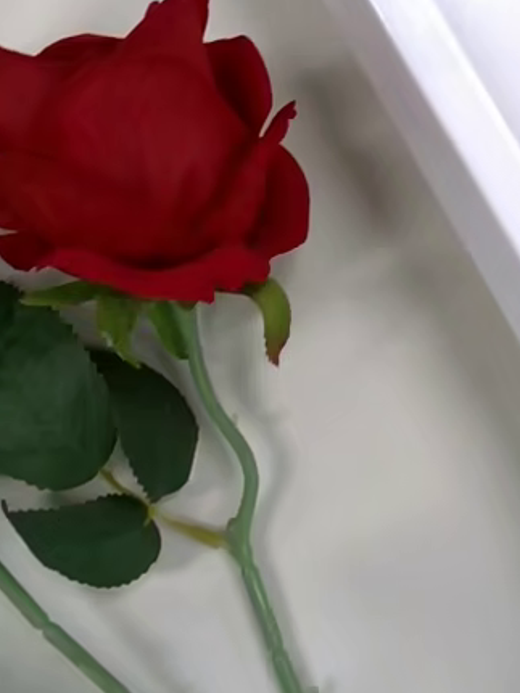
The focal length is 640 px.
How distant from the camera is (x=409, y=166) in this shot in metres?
0.184

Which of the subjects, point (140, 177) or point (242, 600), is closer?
point (140, 177)

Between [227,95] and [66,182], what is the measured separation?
0.047 m

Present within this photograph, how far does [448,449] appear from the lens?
0.189 m

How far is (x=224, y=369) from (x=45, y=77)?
0.096 m

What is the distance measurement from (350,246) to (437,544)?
0.305 feet

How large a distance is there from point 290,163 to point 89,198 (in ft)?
0.183

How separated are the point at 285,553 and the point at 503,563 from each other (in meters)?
0.065

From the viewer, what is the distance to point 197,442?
196mm

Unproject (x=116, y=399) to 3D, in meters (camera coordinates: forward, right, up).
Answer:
(0.175, -0.040, -0.015)

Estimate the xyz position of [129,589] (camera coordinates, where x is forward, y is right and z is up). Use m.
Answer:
(0.204, -0.043, -0.079)

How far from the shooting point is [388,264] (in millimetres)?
187

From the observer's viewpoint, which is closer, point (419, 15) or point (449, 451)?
point (419, 15)

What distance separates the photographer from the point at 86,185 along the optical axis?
0.453 ft

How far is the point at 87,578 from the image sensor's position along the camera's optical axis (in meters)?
0.181

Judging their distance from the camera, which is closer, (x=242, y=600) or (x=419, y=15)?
(x=419, y=15)

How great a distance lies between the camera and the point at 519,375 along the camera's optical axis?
0.607 feet

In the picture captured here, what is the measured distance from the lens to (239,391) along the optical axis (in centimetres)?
19.5

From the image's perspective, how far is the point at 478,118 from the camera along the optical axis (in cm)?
14.2

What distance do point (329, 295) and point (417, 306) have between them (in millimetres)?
26

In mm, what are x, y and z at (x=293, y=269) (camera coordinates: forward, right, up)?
(190, 10, 23)
